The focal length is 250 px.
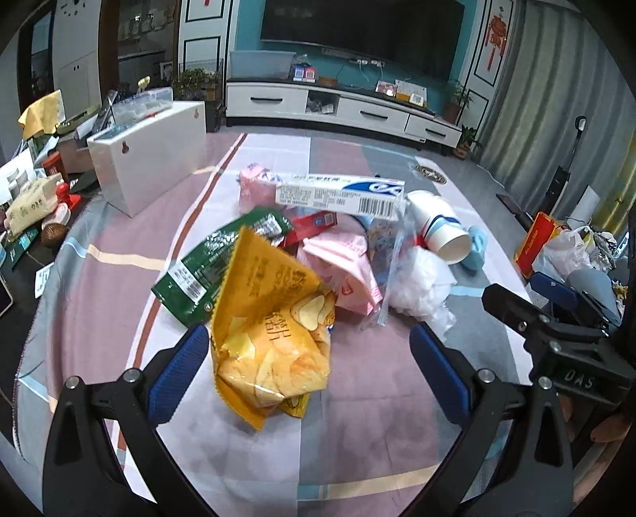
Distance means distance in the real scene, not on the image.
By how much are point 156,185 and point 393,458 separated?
1.546 ft

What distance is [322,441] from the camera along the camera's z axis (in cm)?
16.1

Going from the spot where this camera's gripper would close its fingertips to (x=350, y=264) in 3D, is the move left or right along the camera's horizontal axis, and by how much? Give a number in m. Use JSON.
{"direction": "right", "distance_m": 0.034}

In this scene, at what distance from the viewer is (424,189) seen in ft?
1.57

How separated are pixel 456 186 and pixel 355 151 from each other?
4.815ft

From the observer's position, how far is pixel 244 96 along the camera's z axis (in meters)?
1.51

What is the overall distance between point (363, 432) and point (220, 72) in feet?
7.53

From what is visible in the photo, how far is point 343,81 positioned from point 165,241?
2110 millimetres

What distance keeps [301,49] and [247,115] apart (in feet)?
2.43

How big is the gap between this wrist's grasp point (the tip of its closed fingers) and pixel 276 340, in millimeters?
41

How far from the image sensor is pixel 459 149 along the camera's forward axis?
2.02 metres

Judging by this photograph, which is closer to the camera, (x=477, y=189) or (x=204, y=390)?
(x=204, y=390)

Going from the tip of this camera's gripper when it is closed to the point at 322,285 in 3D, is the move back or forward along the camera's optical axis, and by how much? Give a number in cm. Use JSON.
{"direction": "forward", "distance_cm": 7.2}

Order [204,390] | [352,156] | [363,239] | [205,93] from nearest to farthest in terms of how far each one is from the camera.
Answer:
1. [204,390]
2. [363,239]
3. [352,156]
4. [205,93]

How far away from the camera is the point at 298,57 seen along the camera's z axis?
142.2cm

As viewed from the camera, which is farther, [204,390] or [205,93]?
[205,93]

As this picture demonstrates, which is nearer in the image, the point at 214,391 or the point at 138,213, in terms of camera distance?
the point at 214,391

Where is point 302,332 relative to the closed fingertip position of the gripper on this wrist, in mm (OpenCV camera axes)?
(-4, 20, 40)

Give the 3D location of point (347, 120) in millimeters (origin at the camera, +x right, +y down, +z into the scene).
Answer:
(314, -1092, 1736)

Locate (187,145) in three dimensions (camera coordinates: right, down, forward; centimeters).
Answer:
(-21.2, -19.3, 35.6)

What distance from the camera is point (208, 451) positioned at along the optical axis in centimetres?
13.9

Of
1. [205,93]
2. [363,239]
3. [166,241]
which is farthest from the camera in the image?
[205,93]

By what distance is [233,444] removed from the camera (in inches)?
5.83

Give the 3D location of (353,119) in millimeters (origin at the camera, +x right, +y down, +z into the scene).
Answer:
(359, -1100, 1729)

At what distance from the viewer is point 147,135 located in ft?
0.88

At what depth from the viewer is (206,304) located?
212mm

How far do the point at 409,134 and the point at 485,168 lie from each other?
1179mm
